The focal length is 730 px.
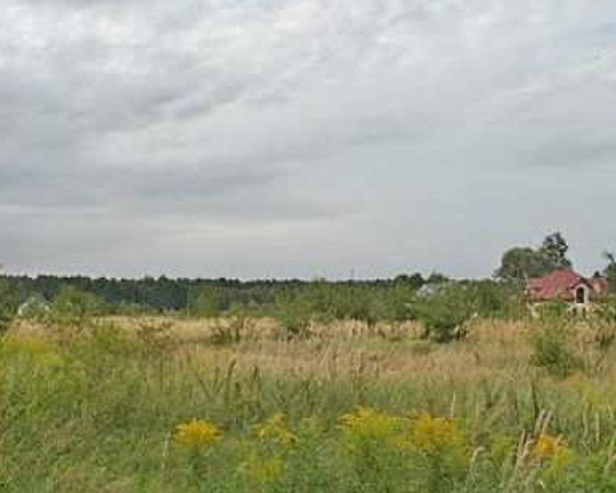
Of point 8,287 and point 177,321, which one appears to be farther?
point 177,321

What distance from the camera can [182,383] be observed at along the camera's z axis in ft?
24.2

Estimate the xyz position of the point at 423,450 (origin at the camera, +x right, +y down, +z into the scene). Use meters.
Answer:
(0.63, 1.12, 3.96)

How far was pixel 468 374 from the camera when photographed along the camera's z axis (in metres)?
9.79

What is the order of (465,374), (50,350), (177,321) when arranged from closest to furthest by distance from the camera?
(50,350)
(465,374)
(177,321)

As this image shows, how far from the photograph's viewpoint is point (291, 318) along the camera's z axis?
63.1ft

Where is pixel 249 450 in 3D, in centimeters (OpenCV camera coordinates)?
(-39, 135, 472)

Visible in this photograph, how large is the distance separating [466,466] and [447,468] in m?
0.28

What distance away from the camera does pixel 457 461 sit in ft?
13.3

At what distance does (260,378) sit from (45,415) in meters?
2.88

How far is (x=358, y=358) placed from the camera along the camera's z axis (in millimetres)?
11290

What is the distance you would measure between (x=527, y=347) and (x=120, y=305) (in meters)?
15.1

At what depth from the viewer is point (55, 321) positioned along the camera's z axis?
1184 centimetres

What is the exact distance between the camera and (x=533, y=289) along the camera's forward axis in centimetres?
2338

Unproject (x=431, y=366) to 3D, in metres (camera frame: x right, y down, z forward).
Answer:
(1.84, 1.81, 10.92)

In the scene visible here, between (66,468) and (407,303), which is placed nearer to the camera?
(66,468)

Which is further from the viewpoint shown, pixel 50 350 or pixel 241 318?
pixel 241 318

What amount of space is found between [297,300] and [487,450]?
1631 cm

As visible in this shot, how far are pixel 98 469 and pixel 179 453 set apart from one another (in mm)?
707

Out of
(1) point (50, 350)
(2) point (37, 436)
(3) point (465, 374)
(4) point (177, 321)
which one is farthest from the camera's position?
(4) point (177, 321)

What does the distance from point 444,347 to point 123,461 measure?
11.3m

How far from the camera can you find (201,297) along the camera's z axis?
92.1 feet

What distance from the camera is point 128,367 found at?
8.06 metres
